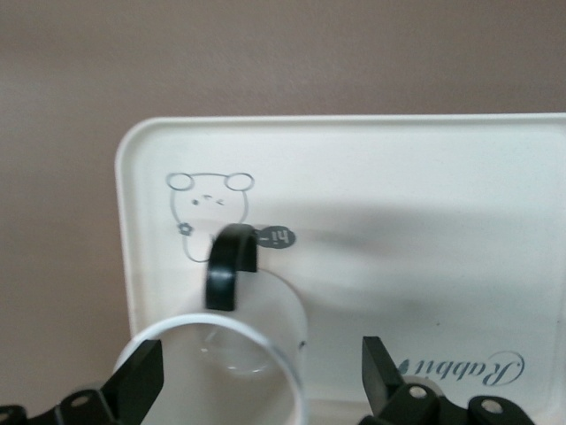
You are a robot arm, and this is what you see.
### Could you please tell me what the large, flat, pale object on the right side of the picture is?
It is a white tray with rounded corners.

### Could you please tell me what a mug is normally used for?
Holding drinks

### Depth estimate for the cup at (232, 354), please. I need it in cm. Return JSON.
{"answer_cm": 24.8}

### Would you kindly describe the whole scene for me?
A white mug with a black handle is near the bottom of the view, in front of a white tray decorated with a simple cartoon animal and some lettering. The tray rests on a plain brownish surface. Black gripper fingers reach in from the bottom edge of the picture.

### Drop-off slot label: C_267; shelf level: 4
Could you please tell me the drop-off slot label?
The drop-off slot label is C_267.

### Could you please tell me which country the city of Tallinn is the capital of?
Estonia

